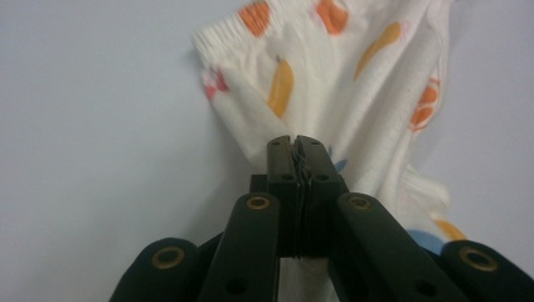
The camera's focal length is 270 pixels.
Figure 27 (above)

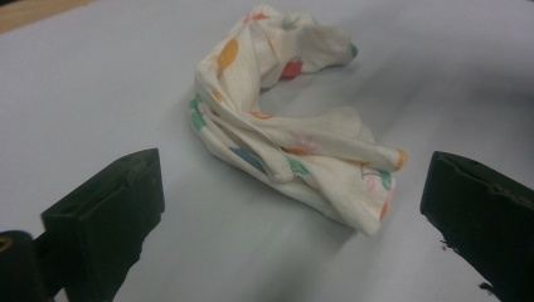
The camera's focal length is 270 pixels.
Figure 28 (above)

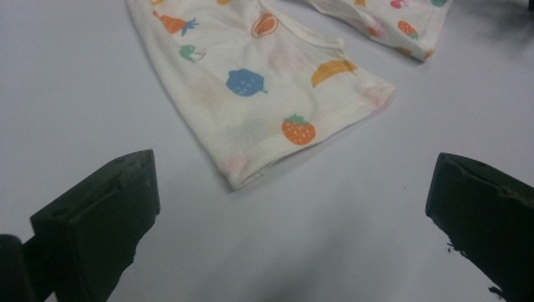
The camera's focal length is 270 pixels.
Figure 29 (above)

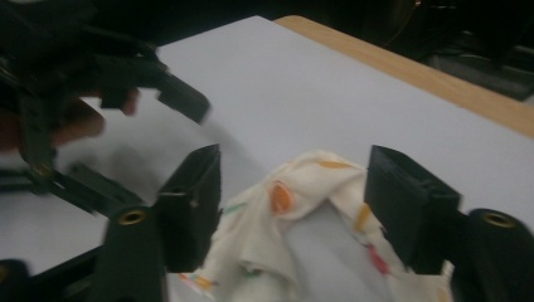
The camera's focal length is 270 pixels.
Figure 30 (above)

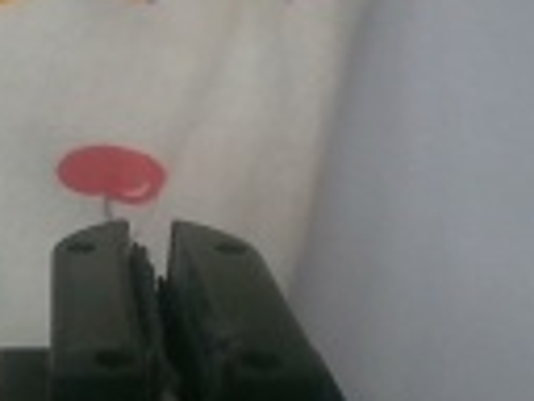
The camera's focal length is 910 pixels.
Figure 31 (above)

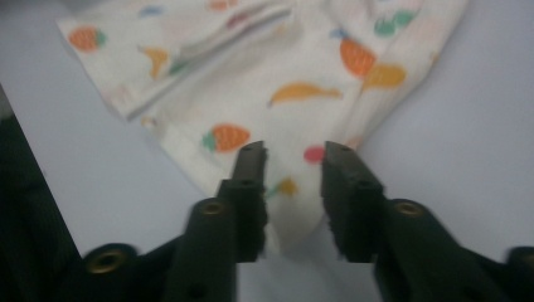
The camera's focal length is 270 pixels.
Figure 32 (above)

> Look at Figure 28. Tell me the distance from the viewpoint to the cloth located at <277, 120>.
Estimated at 152 mm.
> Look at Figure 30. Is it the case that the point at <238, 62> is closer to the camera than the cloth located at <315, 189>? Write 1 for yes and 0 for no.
0
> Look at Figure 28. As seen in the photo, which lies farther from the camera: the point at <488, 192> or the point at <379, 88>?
Looks like the point at <379, 88>.
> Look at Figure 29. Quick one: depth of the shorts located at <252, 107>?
192 mm, roughly.
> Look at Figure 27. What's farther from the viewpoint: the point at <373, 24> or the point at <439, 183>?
My answer is the point at <373, 24>.
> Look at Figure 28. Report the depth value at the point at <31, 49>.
Estimated at 234 mm.
